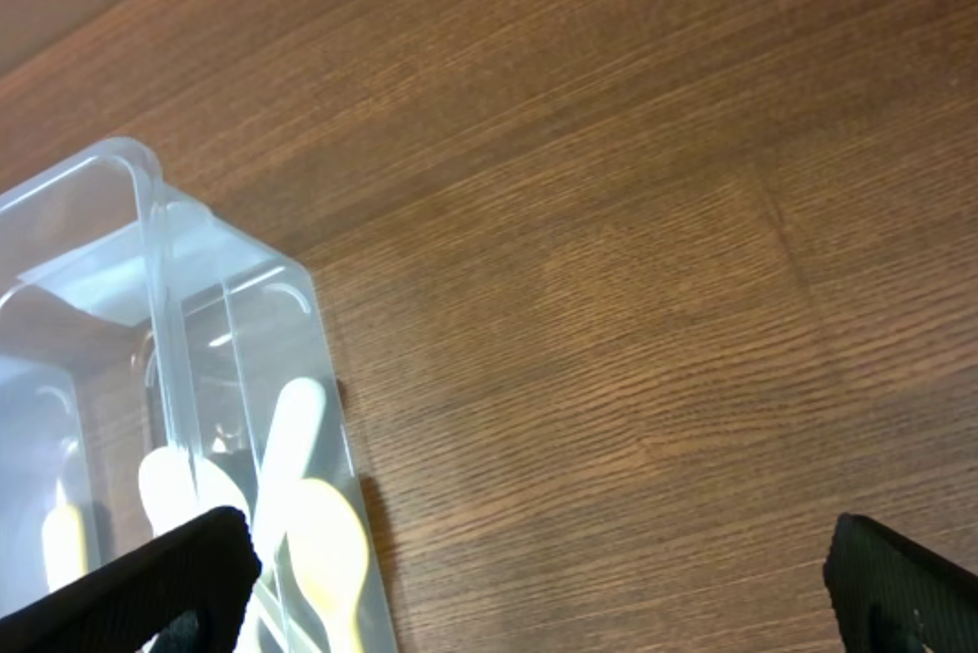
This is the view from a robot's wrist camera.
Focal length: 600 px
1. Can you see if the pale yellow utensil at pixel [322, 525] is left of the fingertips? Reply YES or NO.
YES.
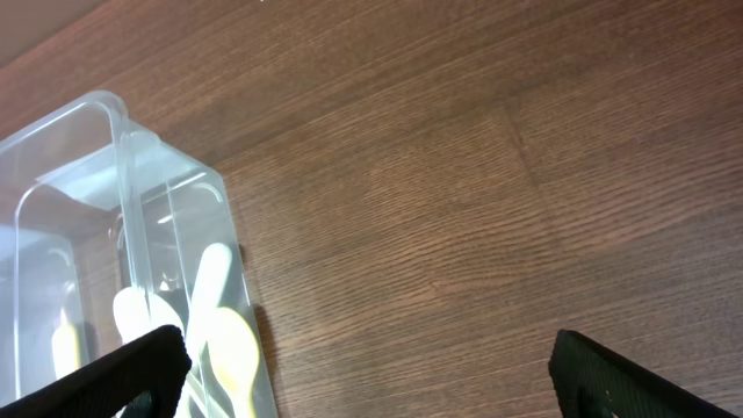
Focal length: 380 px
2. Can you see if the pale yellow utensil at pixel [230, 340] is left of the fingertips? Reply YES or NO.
YES.
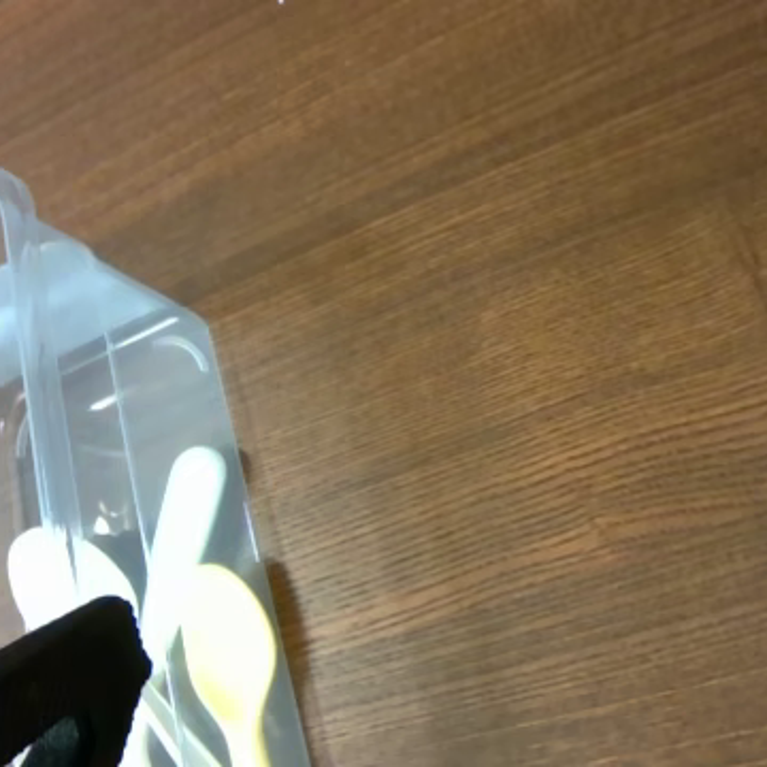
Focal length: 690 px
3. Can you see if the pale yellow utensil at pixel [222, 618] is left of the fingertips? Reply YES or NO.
YES.
